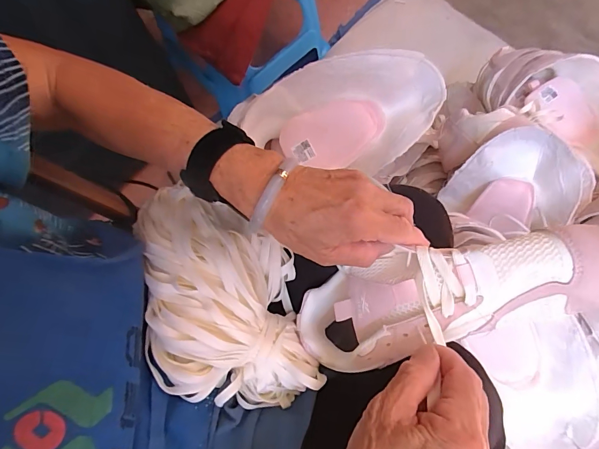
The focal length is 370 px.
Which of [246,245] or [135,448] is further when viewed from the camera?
[246,245]

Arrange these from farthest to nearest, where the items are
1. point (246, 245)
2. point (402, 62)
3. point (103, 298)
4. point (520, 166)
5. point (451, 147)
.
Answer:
1. point (451, 147)
2. point (520, 166)
3. point (402, 62)
4. point (246, 245)
5. point (103, 298)

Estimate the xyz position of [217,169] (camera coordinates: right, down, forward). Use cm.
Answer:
(-6.1, -4.1, 27.6)

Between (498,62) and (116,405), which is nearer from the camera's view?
(116,405)

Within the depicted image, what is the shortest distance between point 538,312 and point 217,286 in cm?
36.8

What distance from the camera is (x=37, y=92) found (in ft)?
0.915

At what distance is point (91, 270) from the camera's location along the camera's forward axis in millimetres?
293

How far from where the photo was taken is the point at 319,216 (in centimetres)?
26.2

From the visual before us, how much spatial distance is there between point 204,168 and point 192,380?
0.550 feet

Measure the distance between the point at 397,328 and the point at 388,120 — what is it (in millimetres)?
267

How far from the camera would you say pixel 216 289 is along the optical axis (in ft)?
1.022

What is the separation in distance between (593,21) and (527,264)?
1011 mm

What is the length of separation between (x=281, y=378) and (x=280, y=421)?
0.050m

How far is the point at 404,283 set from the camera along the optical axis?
28.2 centimetres

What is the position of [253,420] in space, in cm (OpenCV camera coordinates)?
(-4.2, 17.8, 33.9)

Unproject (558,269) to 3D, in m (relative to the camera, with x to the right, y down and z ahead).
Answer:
(0.159, 0.028, 0.230)

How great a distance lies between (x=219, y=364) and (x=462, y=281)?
0.199 metres

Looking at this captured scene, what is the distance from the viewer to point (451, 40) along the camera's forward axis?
0.895m

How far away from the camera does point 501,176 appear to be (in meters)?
0.537

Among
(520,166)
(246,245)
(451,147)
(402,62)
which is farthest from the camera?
(451,147)

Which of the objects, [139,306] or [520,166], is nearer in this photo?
[139,306]

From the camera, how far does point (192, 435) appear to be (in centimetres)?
30.4

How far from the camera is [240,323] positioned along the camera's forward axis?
30.9 centimetres
